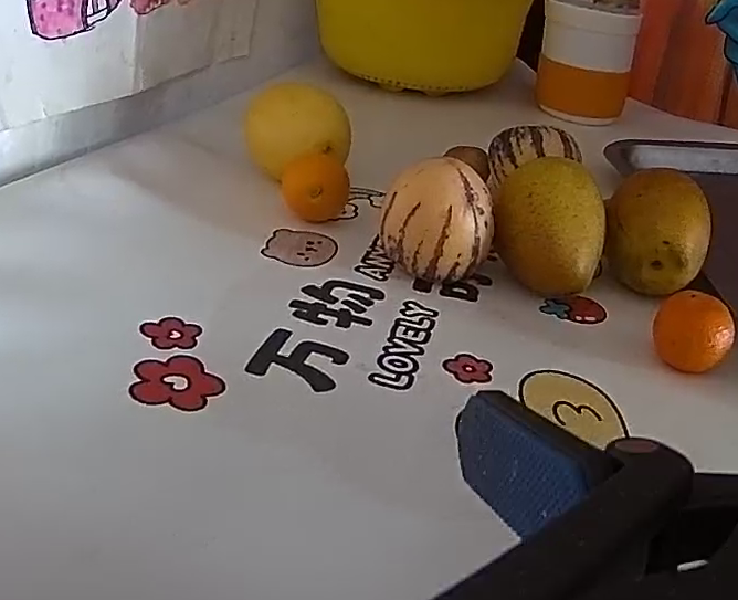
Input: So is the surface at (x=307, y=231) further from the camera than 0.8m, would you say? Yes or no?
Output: no
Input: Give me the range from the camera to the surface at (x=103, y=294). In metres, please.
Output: 0.297m
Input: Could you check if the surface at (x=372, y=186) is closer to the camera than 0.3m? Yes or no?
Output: no
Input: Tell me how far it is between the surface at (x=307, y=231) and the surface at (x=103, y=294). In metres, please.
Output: 0.116m
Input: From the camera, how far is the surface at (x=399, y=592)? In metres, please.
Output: 0.197m
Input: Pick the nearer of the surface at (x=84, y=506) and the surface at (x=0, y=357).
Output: the surface at (x=84, y=506)
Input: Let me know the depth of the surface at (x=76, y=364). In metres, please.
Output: 0.255m
